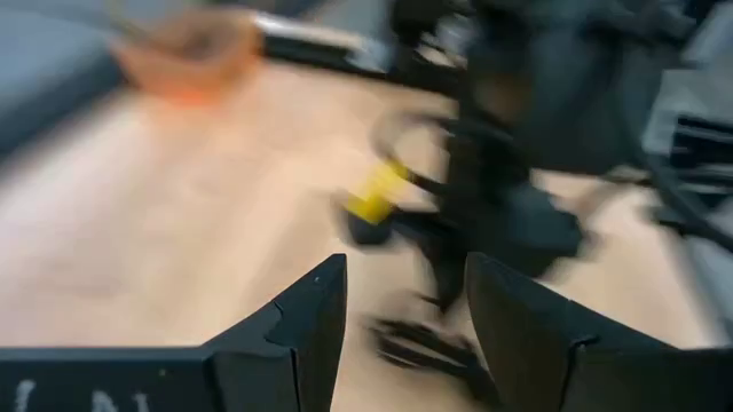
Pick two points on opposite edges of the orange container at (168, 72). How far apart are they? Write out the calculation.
Real size ≈ 20.2 cm
Opposite edges: (137, 84), (258, 29)
Size in the image = √((258 − 137)² + (84 − 29)²) = 133 px
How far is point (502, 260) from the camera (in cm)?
20.3
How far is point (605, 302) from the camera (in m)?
0.35
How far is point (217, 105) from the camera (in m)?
0.53
